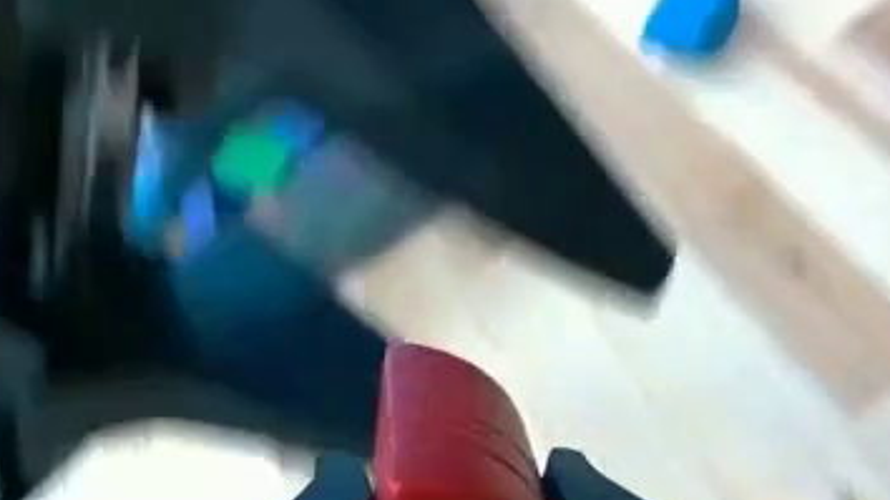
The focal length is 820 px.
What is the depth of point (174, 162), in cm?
51.3
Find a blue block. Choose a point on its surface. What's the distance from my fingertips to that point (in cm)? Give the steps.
Where the fingertips would meet: pixel (448, 498), depth ~ 11.0 cm
Blue block: pixel (692, 23), depth ~ 35.7 cm
Ahead = object depth - fingertip depth = 35.7 - 11.0 = 24.7 cm
Right of the fingertips ~ 13.1 cm
Down from the fingertips ~ -16.6 cm
Total distance = sqrt(ahead**2 + right**2 + down**2) = sqrt(24.7**2 + 13.1**2 + (-16.6)**2) = 32.5 cm
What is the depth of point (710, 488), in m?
0.299
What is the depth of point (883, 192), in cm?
30.3
